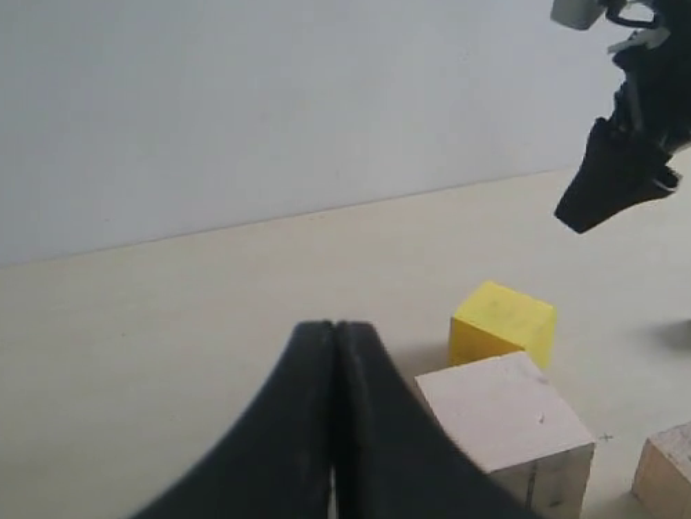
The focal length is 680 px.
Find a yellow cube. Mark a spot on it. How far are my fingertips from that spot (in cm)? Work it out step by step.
Where the fingertips would meet: at (342, 372), depth ≈ 12.0 cm
Yellow cube: at (499, 321), depth ≈ 51.2 cm
Forward = object depth − fingertip depth = 51.2 − 12.0 = 39.2 cm
Right of the fingertips ≈ 12.3 cm
Down from the fingertips ≈ 6.7 cm
Straight-line distance = √(forward² + right² + down²) = √(39.2² + 12.3² + 6.7²) = 41.6 cm
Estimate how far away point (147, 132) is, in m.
0.685
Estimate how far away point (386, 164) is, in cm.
78.9
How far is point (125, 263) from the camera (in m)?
0.699
